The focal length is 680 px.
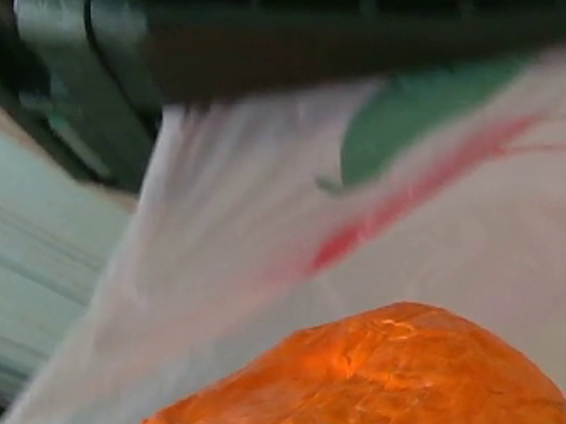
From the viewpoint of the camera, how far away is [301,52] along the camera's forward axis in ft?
0.310

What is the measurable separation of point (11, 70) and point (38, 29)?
0.021 meters

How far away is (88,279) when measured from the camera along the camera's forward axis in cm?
64.6

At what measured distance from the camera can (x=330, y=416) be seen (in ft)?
0.229

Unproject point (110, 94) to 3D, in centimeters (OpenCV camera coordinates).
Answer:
(-2.5, -1.7, 10.3)

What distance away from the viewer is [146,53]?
0.295ft

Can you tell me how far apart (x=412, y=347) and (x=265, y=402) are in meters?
0.018

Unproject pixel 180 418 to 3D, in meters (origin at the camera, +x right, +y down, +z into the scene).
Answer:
(-0.012, 0.025, 0.080)

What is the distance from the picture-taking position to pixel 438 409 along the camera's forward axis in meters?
0.068

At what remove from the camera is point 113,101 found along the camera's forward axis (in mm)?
104

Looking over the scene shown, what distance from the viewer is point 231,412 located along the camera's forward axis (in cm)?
7.6

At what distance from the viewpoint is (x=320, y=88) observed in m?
0.102

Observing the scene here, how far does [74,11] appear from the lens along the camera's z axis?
89 millimetres

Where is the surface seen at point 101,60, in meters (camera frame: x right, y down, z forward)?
(-0.024, -0.020, 0.094)

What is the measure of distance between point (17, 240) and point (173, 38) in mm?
566

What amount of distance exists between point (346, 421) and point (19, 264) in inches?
23.79

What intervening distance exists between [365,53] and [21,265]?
1.921 feet

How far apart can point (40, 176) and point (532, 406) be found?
1.854 ft
